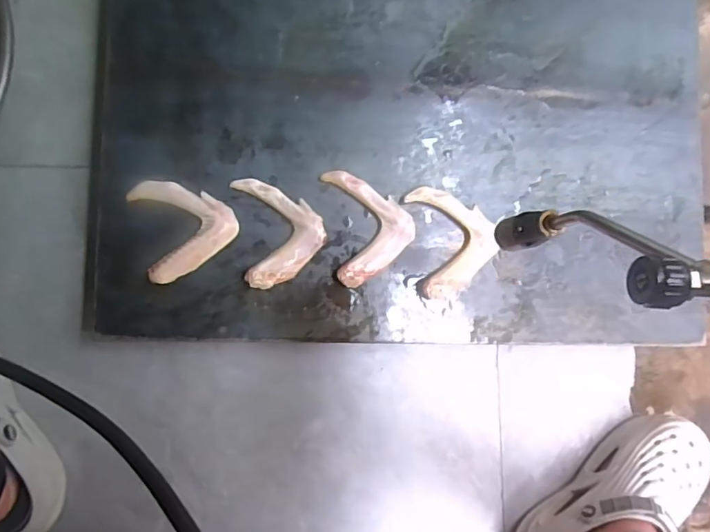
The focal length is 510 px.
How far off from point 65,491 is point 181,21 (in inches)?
20.03

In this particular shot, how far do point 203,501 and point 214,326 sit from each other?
19.8 cm

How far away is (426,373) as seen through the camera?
2.087ft

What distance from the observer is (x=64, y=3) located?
1.798ft

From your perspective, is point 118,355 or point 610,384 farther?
point 610,384

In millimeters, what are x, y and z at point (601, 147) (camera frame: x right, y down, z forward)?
(291, -141, 640)

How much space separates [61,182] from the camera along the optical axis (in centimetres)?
54.7

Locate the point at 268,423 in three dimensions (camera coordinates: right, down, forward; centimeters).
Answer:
(-10.0, 18.0, 58.1)

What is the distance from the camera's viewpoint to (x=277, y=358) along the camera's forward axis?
23.31 inches

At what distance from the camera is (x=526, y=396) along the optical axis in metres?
0.663

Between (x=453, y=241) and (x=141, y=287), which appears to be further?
(x=453, y=241)

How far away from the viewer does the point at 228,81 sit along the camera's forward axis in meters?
0.529

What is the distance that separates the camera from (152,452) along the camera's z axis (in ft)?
1.735

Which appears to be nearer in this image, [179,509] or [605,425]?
[179,509]

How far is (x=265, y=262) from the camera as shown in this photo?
0.522 meters

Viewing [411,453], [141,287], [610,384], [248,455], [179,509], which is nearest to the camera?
[179,509]

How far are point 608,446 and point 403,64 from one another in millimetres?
525

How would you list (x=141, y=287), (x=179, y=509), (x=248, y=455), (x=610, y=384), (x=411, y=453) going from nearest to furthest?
(x=179, y=509) < (x=141, y=287) < (x=248, y=455) < (x=411, y=453) < (x=610, y=384)

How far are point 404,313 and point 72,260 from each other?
37.1cm

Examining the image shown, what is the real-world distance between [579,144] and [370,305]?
0.320 meters

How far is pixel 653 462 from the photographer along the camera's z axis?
632 mm

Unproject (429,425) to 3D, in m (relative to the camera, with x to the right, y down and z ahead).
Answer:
(0.089, 0.194, 0.636)

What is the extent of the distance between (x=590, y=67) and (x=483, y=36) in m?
0.139
